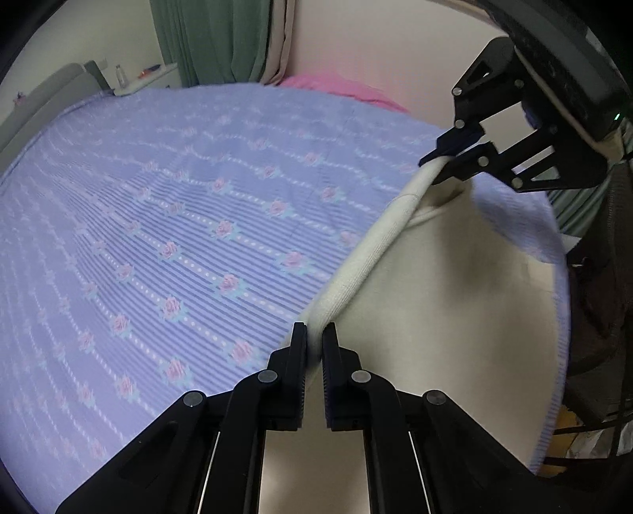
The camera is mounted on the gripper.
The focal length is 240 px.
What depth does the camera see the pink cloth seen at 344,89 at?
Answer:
roughly 103.7 cm
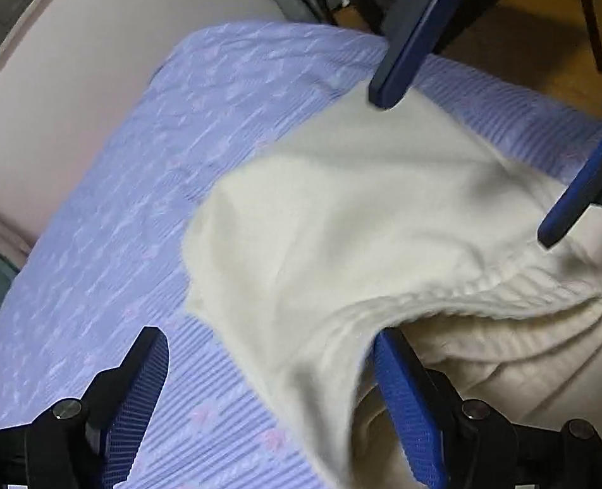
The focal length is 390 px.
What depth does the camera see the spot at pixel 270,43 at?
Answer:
roughly 50.0 cm
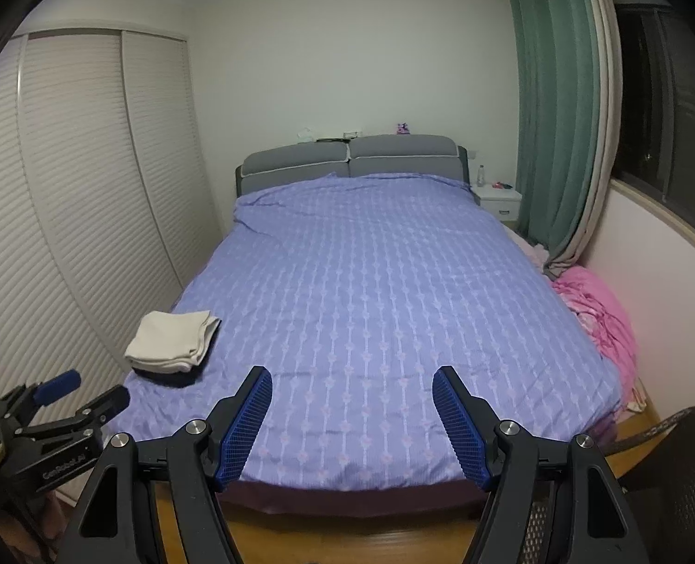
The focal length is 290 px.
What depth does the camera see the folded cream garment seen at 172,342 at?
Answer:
roughly 84.8 cm
